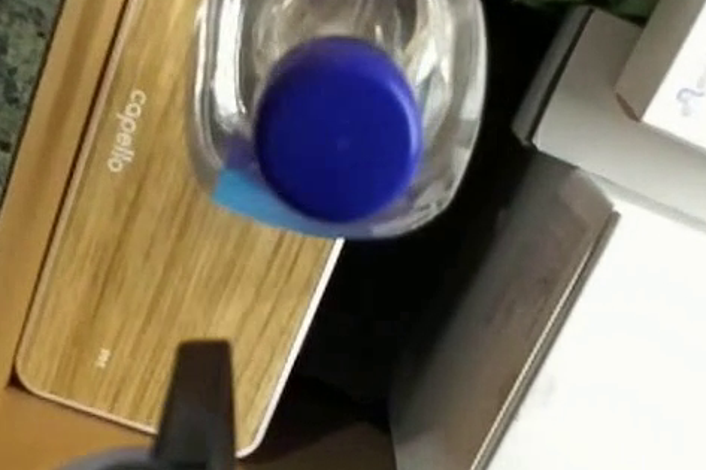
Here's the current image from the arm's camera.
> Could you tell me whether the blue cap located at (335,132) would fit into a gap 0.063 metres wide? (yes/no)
yes
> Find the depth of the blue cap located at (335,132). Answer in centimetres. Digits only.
18.5
